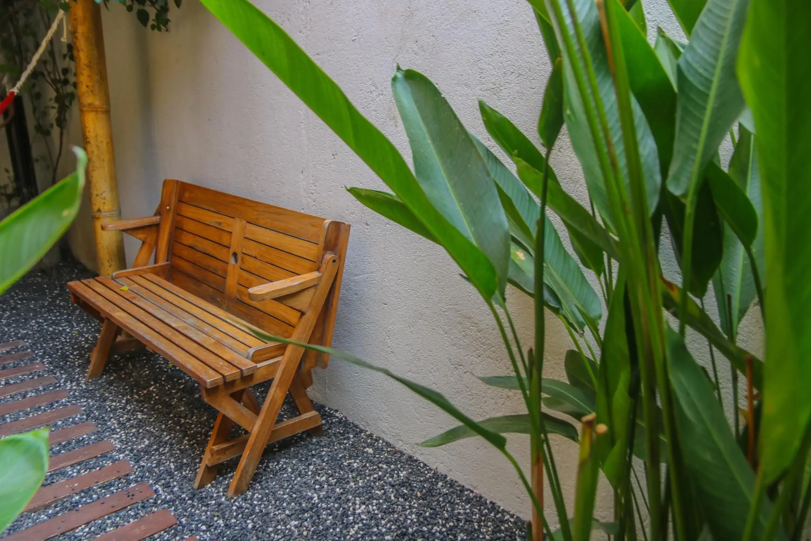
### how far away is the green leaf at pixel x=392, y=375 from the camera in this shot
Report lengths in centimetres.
155.5 cm

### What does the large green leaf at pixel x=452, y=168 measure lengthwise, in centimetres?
56.9 cm

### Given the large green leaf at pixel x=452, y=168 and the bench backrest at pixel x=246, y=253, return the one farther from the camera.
the bench backrest

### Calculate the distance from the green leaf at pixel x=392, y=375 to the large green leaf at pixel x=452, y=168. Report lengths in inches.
20.4 in

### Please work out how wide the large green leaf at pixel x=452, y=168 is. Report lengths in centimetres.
15.5 cm

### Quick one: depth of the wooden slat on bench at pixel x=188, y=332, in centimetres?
326.1 cm

